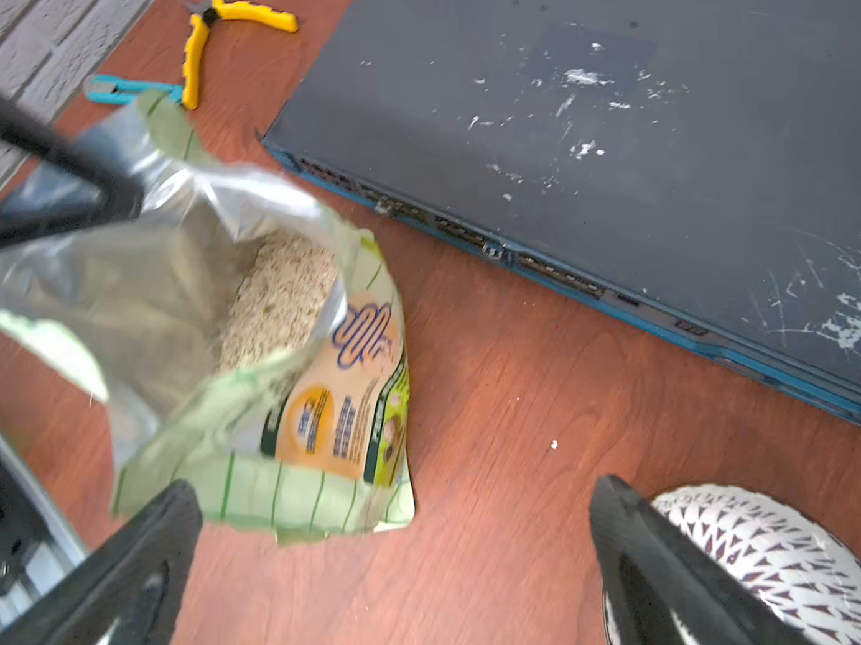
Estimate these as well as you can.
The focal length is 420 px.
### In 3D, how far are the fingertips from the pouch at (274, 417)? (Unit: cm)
8.8

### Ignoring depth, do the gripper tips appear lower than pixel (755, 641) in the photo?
no

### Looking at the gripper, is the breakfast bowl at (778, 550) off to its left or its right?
right

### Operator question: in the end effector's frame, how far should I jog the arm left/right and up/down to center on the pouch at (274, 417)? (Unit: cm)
5.4 to the left, then 3.5 down

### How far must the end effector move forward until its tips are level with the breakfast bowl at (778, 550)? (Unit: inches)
2.5

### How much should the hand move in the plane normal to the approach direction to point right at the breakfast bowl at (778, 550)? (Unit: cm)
17.7 to the right, then 11.6 down

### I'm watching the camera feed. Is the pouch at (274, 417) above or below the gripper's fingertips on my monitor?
above

